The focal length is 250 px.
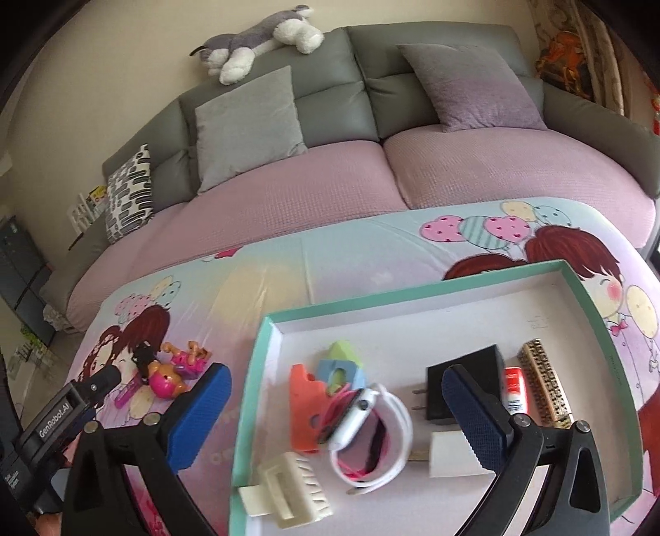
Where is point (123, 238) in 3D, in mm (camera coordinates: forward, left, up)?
(851, 966, 241)

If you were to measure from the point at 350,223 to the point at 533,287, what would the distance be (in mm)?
250

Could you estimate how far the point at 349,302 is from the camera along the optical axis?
212 millimetres

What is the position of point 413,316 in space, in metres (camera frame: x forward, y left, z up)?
(0.212, -0.069, -0.021)

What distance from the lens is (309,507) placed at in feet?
0.35

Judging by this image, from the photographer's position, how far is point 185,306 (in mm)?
322

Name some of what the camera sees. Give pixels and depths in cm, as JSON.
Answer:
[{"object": "teal-rimmed tray", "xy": [453, 284], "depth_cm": 19.4}, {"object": "white watch", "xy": [363, 417], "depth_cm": 11.4}]

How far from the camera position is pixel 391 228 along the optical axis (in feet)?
1.02

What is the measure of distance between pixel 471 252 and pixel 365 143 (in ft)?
2.11

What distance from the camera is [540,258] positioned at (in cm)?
20.2

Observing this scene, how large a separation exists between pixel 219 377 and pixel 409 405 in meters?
0.13

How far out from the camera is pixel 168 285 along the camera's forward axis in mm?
383

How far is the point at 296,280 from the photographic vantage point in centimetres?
28.9

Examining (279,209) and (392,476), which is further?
(279,209)

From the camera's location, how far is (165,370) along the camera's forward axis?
21.8cm

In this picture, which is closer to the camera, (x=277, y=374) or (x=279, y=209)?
(x=277, y=374)

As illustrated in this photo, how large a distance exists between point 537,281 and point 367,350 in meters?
0.17

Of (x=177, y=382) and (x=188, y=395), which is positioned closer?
(x=188, y=395)
